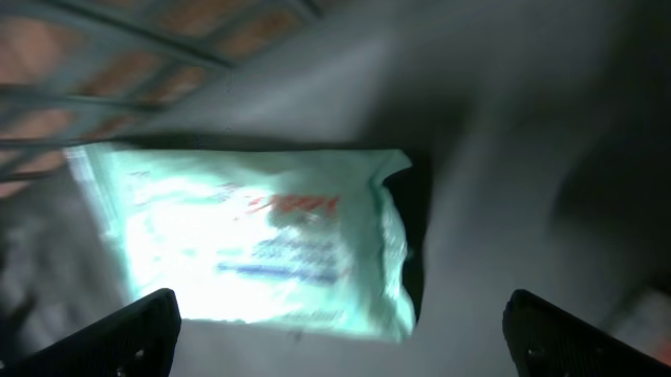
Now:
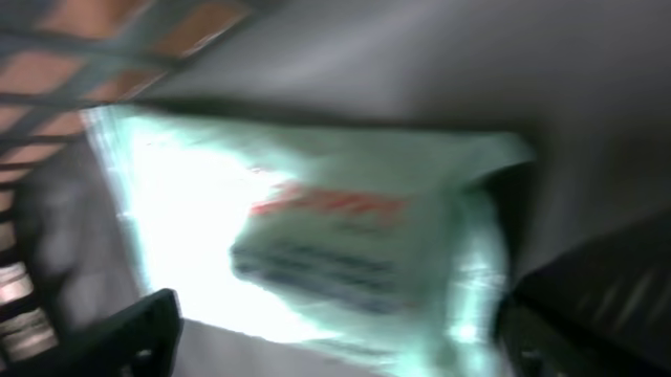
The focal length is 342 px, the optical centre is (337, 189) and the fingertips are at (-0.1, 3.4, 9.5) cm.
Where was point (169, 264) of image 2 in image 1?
[154, 272]
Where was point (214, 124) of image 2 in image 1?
[190, 154]
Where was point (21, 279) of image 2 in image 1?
out of view
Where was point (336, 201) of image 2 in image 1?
[291, 203]
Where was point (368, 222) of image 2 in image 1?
[316, 215]
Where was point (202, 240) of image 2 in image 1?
[187, 246]
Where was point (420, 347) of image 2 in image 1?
[360, 302]
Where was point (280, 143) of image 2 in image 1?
[246, 166]
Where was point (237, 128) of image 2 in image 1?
[210, 156]
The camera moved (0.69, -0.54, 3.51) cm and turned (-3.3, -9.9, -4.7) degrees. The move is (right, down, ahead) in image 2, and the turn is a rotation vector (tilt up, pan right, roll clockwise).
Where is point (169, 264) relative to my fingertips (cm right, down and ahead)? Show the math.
Match in image 1: (154, 272)
Lens distortion: small
Corrected for the turn = (154, 272) rotated by (3.3, 9.9, 4.7) degrees = (221, 235)
Disparity in x = 221 − 169 = 52 px
Pixels from centre = 221 − 337 = -116 px
Depth = (focal length × move right − pixels from centre × move ahead) ÷ disparity = (342 × 0.69 − (-116) × 3.51) ÷ 52 = (235.98 − (-407.16)) ÷ 52 = 643.14 ÷ 52 = 12.4 cm
Right of the camera = (x − centre x) × depth ÷ focal length = (169 − 337) × 12.4 ÷ 342 = -6.1 cm
Down from the camera = (y − centre y) × depth ÷ focal length = (264 − 189) × 12.4 ÷ 342 = 2.7 cm
Offset = (right, down, depth) − fingertips = (-6.1, 2.7, 12.4) − (-0.1, 3.4, 9.5) = (-6.0, -0.7, 2.9) cm
Would closing now pinch that exact spot? no
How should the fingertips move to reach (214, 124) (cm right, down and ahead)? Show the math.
Match in image 1: (190, 154)
Lens distortion: small
Corrected for the turn = (190, 154) rotated by (3.3, 9.9, 4.7) degrees = (259, 127)
Disparity in x = 259 − 214 = 45 px
Pixels from centre = 259 − 337 = -78 px
Depth = (focal length × move right − pixels from centre × move ahead) ÷ disparity = (342 × 0.69 − (-78) × 3.51) ÷ 45 = (235.98 − (-273.78)) ÷ 45 = 509.76 ÷ 45 = 11.3 cm
Right of the camera = (x − centre x) × depth ÷ focal length = (214 − 337) × 11.3 ÷ 342 = -4.1 cm
Down from the camera = (y − centre y) × depth ÷ focal length = (124 − 189) × 11.3 ÷ 342 = -2.1 cm
Offset = (right, down, depth) − fingertips = (-4.1, -2.1, 11.3) − (-0.1, 3.4, 9.5) = (-4.0, -5.5, 1.8) cm
Would closing now pinch that exact spot? no
